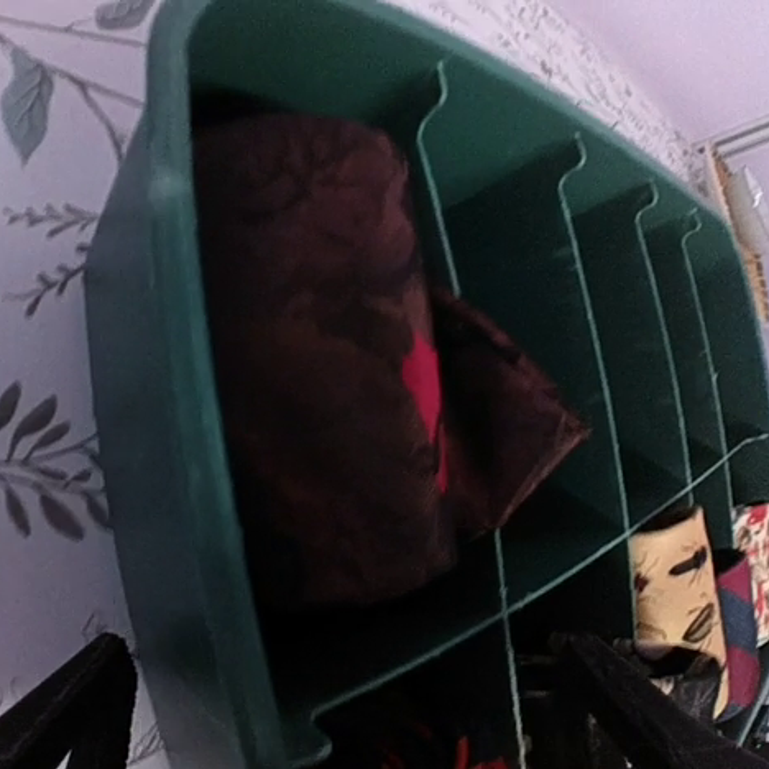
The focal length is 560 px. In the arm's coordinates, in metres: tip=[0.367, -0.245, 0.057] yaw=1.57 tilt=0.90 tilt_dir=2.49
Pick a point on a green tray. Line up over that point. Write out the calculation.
Green tray: at (161, 493)
Spot straight below the gripper: (221, 622)
Error right in the image ≈ -0.034 m
Error up in the image ≈ 0.031 m
Image right, in the arm's axes = (cos(yaw), sin(yaw)) = (cos(1.57), sin(1.57)) = (0.001, 1.000)
Image up, in the arm's axes = (-sin(yaw), cos(yaw)) = (-1.000, 0.001)
Move = error right × image right + error up × image up = -0.034 × (0.001, 1.000) + 0.031 × (-1.000, 0.001) = (-0.031, -0.034) m
Goal = tip + move = (0.367, -0.245) + (-0.031, -0.034) = (0.336, -0.279) m
Length of the move = √((-0.031)² + (-0.034)²) = 0.046 m
Lined up to begin with (within 0.02 m)? 0.046 ≥ 0.02, so no
